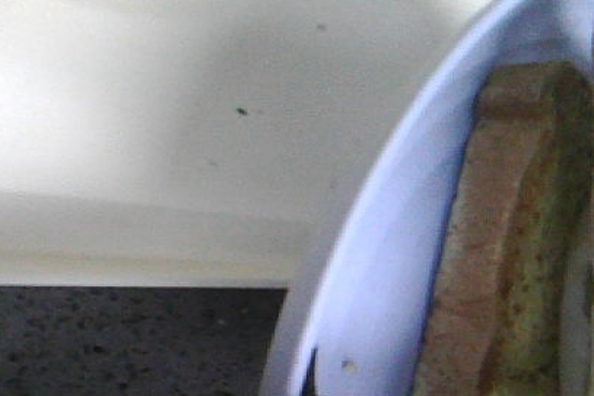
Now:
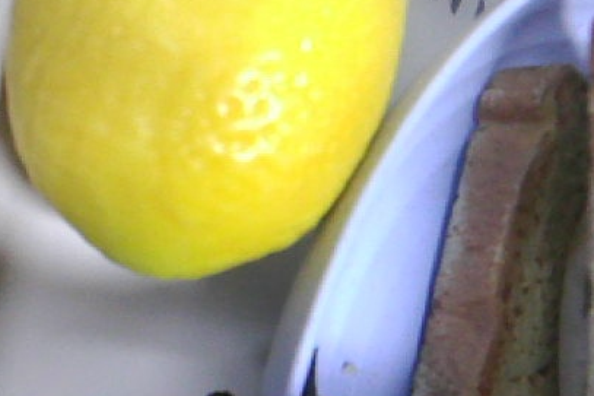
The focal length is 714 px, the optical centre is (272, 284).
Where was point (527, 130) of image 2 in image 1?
moved
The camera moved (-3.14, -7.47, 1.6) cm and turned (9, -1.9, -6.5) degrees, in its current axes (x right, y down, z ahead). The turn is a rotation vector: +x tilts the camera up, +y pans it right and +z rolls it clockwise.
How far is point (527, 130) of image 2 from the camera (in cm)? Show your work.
Same point in image 1: it moved, so can't triangulate
Estimated depth ~ 14.5 cm
